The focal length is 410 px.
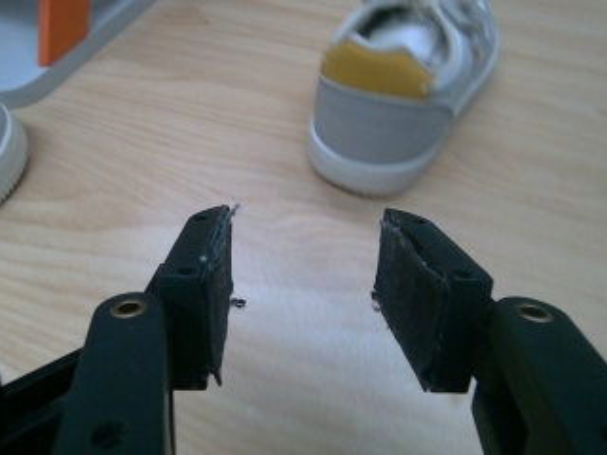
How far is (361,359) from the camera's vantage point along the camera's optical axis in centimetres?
15.6

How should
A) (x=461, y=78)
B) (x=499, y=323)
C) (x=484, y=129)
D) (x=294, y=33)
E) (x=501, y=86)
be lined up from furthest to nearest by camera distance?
(x=294, y=33), (x=501, y=86), (x=484, y=129), (x=461, y=78), (x=499, y=323)

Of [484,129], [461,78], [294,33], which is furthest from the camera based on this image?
[294,33]

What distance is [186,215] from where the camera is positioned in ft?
0.625

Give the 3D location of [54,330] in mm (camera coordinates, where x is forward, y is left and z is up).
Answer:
(157, 100, -41)

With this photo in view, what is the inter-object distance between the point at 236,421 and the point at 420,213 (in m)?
0.120

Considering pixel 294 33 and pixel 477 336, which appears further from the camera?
pixel 294 33

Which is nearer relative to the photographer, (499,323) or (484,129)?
(499,323)

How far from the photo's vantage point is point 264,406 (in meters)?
0.145

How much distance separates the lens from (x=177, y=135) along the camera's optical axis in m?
0.220

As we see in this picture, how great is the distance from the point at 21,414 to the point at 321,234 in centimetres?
14.0

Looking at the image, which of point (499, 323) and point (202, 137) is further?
point (202, 137)

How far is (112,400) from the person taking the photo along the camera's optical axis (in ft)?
0.163

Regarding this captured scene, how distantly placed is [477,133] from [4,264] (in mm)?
241

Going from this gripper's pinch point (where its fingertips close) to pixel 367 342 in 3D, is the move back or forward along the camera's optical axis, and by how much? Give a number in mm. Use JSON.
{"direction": "forward", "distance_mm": 48}

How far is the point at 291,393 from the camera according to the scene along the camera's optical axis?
0.148 m

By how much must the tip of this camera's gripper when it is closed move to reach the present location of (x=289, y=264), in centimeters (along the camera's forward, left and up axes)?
(6.5, 0.7, -0.9)

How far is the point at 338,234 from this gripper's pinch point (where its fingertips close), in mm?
76

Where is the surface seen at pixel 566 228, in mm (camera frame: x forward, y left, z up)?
(194, -118, 0)

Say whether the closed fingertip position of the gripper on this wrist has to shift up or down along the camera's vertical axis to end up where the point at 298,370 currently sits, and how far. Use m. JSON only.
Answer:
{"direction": "down", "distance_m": 0.047}

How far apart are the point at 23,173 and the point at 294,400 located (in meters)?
0.177

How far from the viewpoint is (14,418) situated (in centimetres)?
5.8

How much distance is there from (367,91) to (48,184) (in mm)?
161

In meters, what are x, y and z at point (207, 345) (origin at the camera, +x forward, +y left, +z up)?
(0.075, 0.018, -0.022)

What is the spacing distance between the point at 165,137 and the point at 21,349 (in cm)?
12.3

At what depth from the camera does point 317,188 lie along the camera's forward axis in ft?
0.662

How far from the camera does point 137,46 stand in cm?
26.7
